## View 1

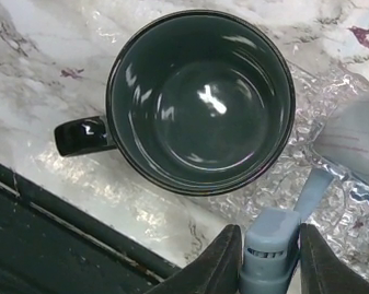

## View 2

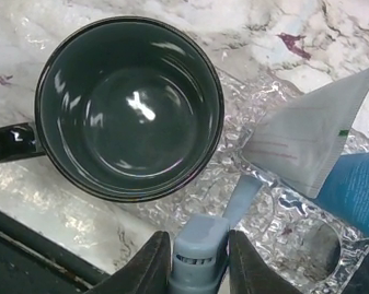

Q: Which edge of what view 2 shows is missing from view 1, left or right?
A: right
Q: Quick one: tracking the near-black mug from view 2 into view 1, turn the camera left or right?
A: right
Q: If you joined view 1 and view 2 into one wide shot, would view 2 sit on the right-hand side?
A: yes
